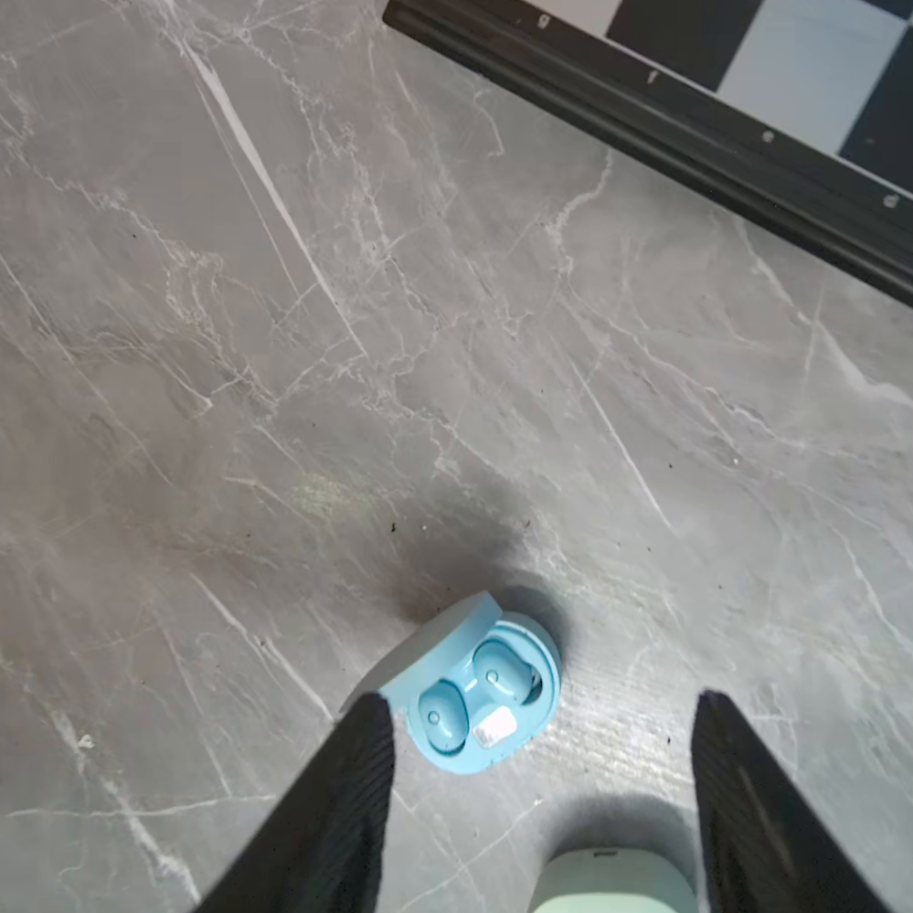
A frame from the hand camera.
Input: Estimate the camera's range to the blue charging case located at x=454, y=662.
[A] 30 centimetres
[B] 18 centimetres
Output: B
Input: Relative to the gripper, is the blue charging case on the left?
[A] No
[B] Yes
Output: B
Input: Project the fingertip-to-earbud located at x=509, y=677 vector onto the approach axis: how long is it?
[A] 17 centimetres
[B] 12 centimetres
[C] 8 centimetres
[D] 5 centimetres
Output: C
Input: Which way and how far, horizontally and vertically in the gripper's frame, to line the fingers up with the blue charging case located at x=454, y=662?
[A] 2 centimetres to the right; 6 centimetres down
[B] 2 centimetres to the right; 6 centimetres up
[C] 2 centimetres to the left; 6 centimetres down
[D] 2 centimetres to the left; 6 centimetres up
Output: C
